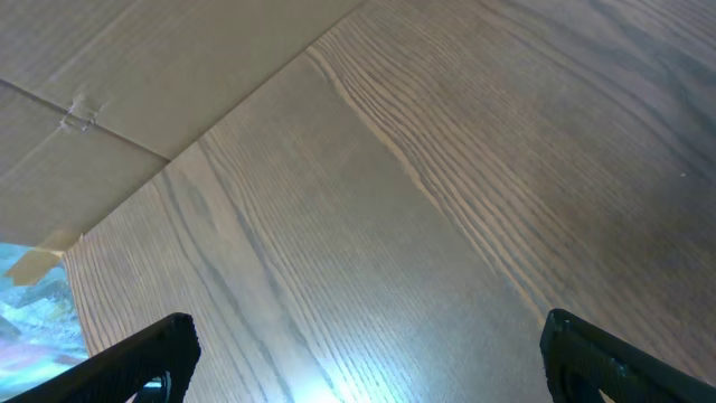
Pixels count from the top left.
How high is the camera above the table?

Approximately 14.4 inches

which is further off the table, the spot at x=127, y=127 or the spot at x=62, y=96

The spot at x=62, y=96

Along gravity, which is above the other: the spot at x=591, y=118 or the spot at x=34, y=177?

The spot at x=34, y=177

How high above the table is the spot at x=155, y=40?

Approximately 5.2 inches

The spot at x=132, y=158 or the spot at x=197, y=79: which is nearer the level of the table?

The spot at x=132, y=158

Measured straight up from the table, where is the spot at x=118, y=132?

Approximately 3.2 inches

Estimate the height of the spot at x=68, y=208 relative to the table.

Approximately 1.8 inches

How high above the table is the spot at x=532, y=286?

Approximately 0.0 inches

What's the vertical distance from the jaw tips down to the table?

Approximately 10.6 inches

